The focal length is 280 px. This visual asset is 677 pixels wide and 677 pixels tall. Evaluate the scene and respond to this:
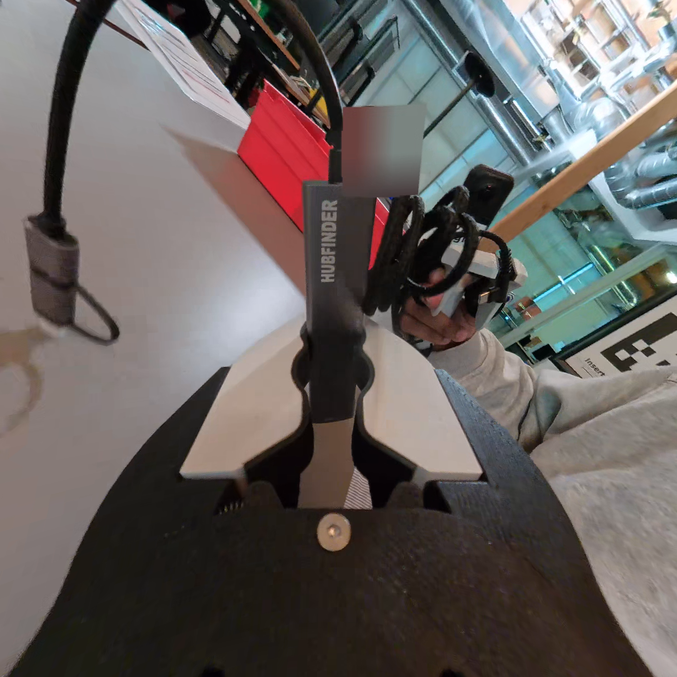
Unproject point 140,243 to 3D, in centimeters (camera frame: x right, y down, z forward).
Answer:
(-14.0, -6.7, 20.1)

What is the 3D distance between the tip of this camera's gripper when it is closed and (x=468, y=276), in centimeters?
14.8

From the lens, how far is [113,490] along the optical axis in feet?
0.20

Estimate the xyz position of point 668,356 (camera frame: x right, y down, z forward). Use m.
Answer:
(0.725, 0.040, 0.624)

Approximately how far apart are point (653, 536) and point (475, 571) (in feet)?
0.97

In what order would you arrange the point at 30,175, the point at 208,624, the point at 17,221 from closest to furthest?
1. the point at 208,624
2. the point at 17,221
3. the point at 30,175

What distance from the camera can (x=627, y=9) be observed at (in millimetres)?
2648

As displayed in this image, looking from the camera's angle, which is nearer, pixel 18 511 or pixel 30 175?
pixel 18 511

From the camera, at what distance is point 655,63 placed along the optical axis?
198.6 centimetres

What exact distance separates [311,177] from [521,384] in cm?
41.4

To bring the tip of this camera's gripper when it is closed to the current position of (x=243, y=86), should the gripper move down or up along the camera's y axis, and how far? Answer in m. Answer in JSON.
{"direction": "up", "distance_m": 2.381}

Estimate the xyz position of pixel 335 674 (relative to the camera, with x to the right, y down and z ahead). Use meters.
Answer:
(0.000, 0.043, 0.036)

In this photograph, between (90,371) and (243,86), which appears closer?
(90,371)

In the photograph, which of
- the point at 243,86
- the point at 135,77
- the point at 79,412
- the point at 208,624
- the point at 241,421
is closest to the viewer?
the point at 208,624

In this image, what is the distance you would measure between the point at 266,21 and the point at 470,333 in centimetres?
343.5

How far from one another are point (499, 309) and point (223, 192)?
32.6cm

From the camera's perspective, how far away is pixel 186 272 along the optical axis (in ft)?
0.71

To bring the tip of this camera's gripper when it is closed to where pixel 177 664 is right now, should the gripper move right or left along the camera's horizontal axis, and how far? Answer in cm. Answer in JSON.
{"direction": "left", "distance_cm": 2.0}

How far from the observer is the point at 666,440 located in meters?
0.25

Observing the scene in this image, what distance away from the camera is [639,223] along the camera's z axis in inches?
129.43

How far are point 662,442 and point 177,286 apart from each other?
43.0cm

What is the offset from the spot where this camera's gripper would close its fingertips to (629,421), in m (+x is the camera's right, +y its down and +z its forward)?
(0.292, 0.092, 0.140)

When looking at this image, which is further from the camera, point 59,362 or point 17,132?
point 17,132

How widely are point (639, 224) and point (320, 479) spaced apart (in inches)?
191.90

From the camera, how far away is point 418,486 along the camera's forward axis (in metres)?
0.06

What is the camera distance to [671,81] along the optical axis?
239.1 centimetres

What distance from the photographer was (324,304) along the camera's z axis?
10.2cm
